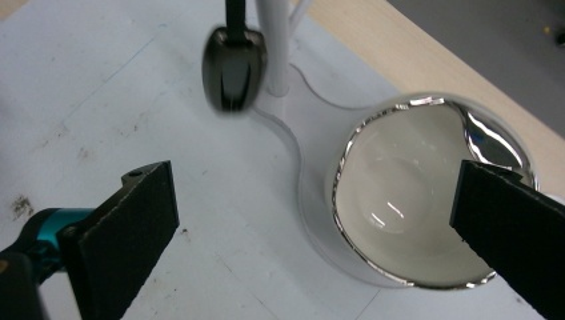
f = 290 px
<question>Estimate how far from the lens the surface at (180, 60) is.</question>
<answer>It's about 30.1 cm away.</answer>
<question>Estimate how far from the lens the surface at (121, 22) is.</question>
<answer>It's about 31.0 cm away.</answer>
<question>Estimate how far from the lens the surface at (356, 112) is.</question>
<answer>It's about 28.4 cm away.</answer>
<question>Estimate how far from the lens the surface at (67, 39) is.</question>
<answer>It's about 30.6 cm away.</answer>
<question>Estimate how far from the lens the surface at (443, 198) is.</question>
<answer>It's about 25.9 cm away.</answer>
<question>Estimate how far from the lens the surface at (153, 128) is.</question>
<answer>It's about 28.7 cm away.</answer>
